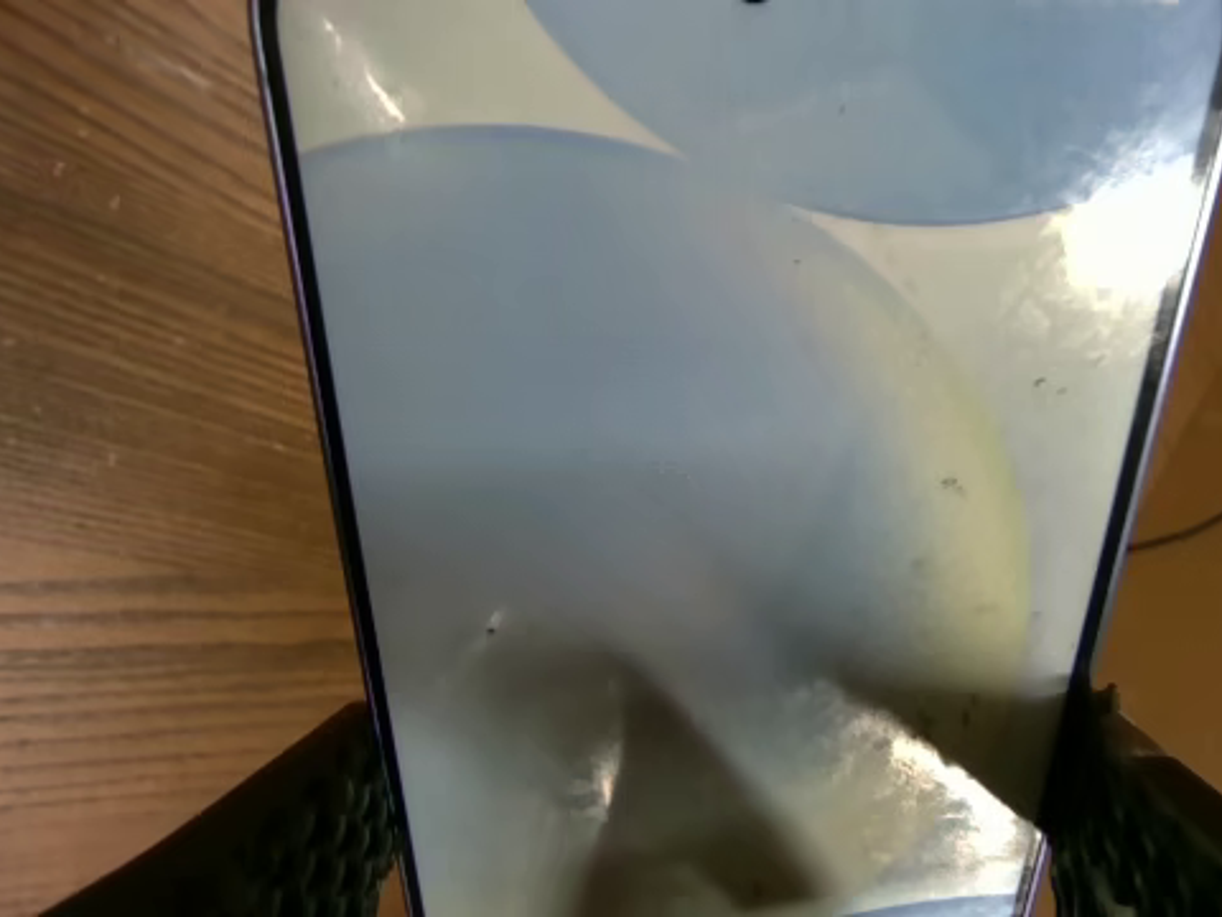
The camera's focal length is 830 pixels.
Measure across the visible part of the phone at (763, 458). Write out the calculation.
True size ≈ 7.6 cm
Endpoints: (327, 458), (1144, 458)
Size in the image = 1144 − 327 = 817 px
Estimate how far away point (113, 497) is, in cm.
23.1
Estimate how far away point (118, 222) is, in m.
0.207
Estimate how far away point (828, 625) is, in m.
0.085
